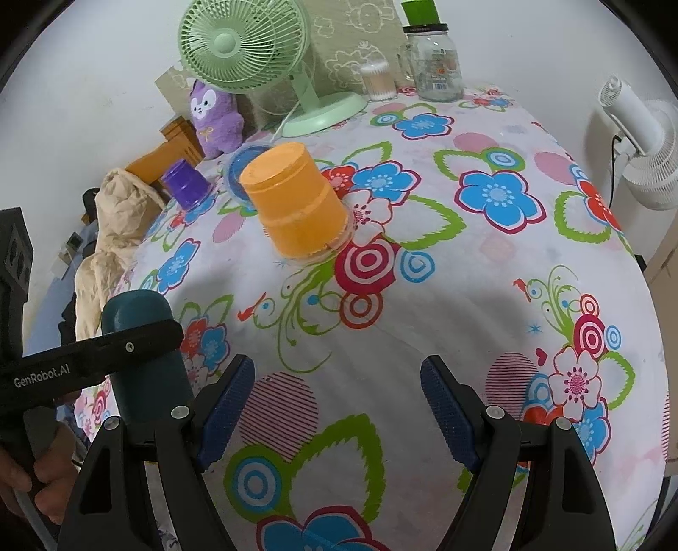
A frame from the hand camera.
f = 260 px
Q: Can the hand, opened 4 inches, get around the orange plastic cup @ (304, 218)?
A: Yes.
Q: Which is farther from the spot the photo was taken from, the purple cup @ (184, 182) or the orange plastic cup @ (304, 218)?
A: The purple cup.
